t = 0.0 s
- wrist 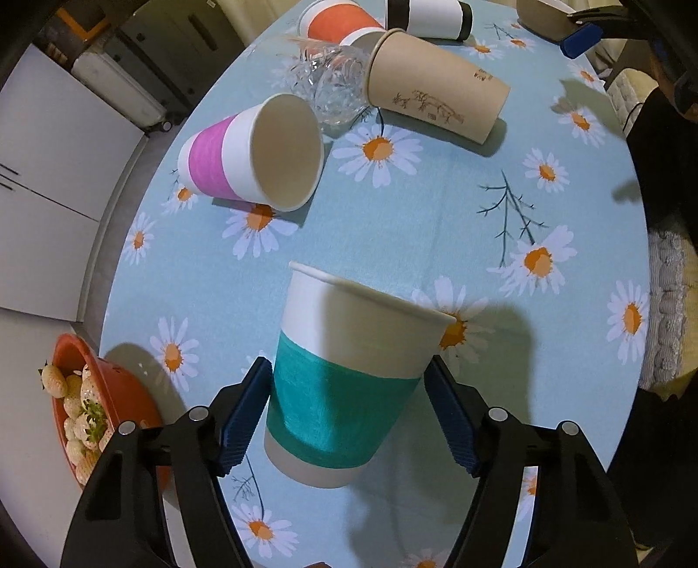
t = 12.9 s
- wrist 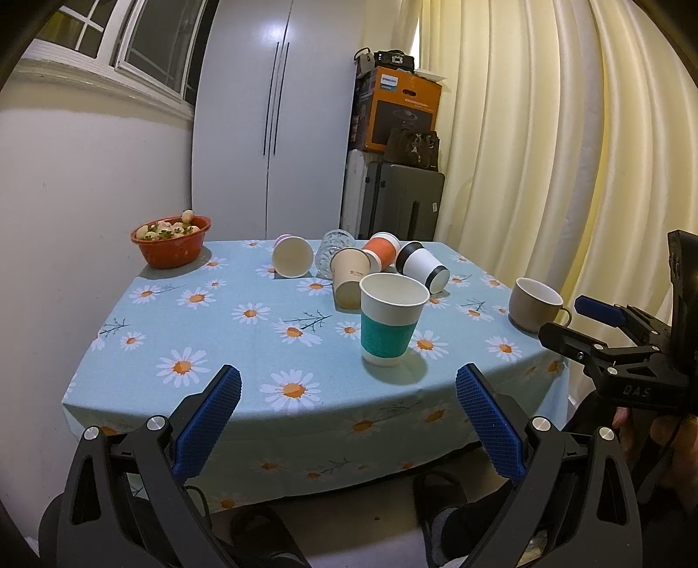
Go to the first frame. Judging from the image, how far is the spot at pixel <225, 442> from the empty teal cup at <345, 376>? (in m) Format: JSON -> {"answer_m": 0.044}
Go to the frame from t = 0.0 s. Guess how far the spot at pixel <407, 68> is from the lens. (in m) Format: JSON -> {"answer_m": 0.121}
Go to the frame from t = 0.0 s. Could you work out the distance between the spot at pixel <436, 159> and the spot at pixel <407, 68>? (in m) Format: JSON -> {"answer_m": 0.068}
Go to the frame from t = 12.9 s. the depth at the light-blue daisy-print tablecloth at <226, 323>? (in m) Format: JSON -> {"answer_m": 0.338}
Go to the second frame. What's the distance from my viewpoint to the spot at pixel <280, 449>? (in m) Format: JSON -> {"answer_m": 0.254}
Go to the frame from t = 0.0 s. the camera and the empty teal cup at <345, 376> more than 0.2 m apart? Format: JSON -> {"answer": false}
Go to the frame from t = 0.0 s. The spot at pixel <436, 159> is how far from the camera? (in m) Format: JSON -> {"answer_m": 0.165}
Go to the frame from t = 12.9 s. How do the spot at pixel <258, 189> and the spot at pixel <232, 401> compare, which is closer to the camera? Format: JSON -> {"answer": "spot at pixel <232, 401>"}
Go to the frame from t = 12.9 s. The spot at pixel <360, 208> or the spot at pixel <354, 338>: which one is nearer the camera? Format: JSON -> {"answer": "spot at pixel <354, 338>"}
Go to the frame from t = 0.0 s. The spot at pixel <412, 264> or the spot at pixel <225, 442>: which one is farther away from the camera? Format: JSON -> {"answer": "spot at pixel <412, 264>"}
